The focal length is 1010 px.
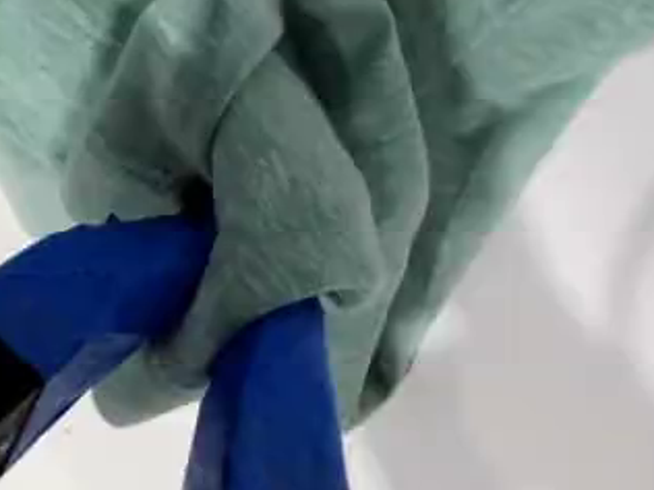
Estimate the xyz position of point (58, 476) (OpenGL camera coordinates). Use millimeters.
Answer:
(-77, -67, -283)

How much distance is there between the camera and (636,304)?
206mm

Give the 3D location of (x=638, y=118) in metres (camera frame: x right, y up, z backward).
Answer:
(0.056, 0.023, -0.194)

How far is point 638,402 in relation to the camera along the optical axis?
212 millimetres

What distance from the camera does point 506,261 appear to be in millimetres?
212

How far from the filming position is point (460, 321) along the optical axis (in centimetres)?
22.0

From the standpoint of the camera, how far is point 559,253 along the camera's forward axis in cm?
20.8

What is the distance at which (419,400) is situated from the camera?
0.230m

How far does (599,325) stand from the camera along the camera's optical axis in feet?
0.687

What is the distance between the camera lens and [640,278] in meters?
0.203

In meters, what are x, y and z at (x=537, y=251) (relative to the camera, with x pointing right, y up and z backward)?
(0.042, -0.001, -0.209)

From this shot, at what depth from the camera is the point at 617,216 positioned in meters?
0.201
